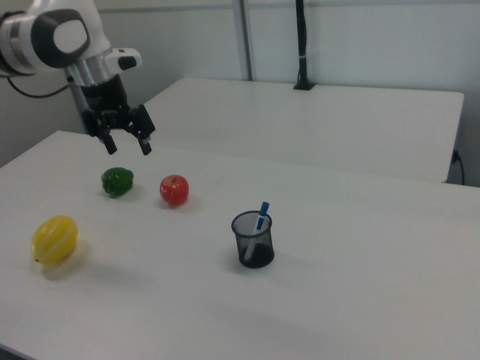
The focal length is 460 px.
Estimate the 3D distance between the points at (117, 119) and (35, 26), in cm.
23.4
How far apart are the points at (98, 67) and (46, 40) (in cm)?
12.4
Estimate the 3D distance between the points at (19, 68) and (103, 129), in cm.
20.7
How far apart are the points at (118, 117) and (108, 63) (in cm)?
11.0
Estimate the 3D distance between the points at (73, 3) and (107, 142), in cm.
29.0
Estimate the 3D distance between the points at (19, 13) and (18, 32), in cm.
4.1
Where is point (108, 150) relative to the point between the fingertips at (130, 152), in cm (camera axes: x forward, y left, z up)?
0.6, 4.7, 0.5
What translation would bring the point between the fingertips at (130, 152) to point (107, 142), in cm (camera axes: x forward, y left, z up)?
0.2, 4.7, 2.2
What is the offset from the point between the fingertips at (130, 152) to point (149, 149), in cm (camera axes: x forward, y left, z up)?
-3.1, -4.7, 0.4
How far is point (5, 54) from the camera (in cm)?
72.4
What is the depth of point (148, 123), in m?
0.889
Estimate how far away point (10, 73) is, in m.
0.770
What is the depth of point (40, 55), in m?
0.704
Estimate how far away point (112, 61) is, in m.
0.824
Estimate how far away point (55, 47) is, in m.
0.708
